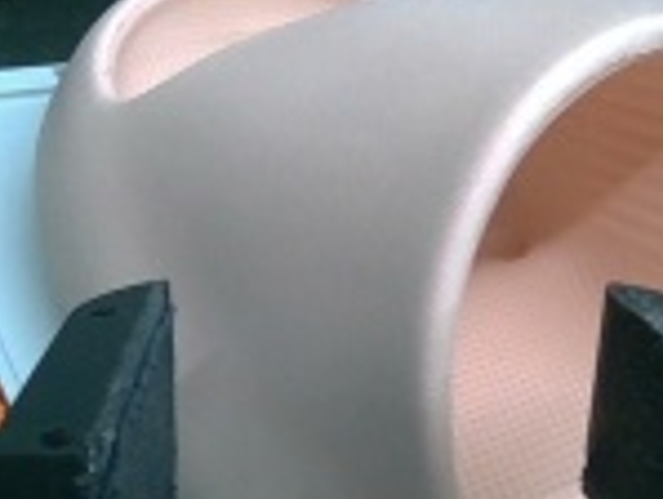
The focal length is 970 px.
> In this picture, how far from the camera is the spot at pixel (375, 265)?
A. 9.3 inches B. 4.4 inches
B. 4.4 inches
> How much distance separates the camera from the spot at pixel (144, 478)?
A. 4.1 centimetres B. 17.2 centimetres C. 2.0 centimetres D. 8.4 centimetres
D. 8.4 centimetres
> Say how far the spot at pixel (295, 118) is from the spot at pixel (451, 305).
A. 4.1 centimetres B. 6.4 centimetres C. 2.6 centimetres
A. 4.1 centimetres
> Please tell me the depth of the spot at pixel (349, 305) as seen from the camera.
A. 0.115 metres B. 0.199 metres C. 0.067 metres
A. 0.115 metres
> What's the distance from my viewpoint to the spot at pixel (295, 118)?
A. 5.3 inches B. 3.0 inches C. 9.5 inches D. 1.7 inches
A. 5.3 inches
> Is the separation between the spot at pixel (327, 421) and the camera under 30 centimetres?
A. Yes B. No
A. Yes
